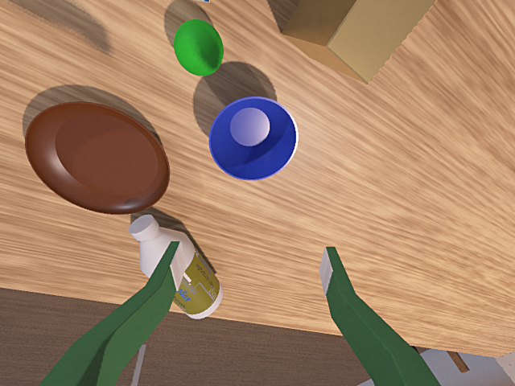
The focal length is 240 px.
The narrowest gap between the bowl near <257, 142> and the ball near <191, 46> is 1.1 in.
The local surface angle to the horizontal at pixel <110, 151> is 0 degrees.
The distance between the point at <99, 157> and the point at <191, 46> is 6.3 in.
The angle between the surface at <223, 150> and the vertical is 27 degrees.
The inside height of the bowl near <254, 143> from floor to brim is 1.5 in.
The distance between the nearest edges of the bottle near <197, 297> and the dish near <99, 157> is 0.3 in.
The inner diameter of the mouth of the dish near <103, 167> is 5.0 in.
